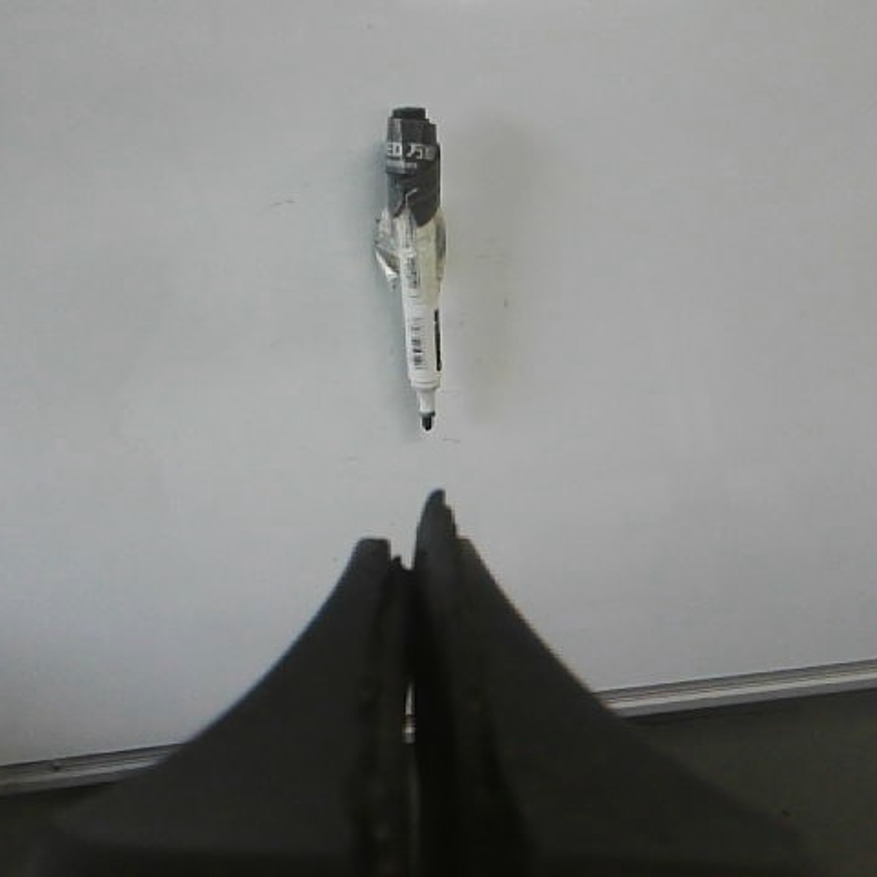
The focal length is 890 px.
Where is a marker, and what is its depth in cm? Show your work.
Position in the image: (410, 229)
Edge pixels: (411, 108), (411, 382)
Apparent span = 382 - 108 = 274 px
Actual span ≈ 11.1 cm
Depth = focal length * actual span / apparent span = 890 * 11.1 / 274 = 36.1 cm
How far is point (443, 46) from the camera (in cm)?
34.9
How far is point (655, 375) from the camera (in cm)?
40.9
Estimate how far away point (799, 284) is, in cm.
39.5
